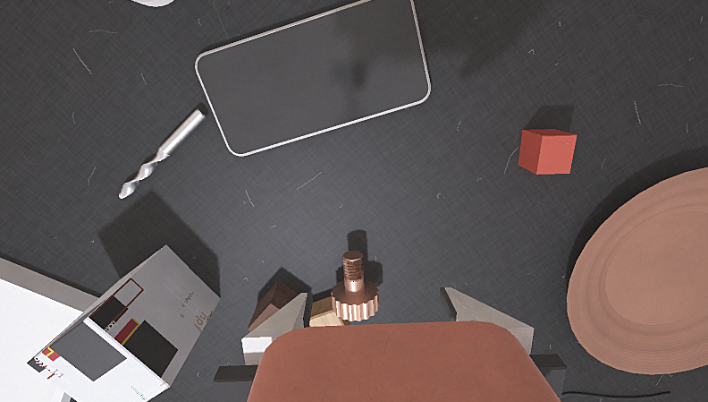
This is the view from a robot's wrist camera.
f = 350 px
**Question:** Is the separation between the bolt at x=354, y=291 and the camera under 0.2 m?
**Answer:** No

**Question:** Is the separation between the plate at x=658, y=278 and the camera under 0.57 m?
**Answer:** Yes

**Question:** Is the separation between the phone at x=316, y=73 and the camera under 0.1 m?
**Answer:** No

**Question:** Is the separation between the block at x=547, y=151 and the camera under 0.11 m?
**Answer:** No

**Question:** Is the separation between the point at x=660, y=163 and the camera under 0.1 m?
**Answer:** No

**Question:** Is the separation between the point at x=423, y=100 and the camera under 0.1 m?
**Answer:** No

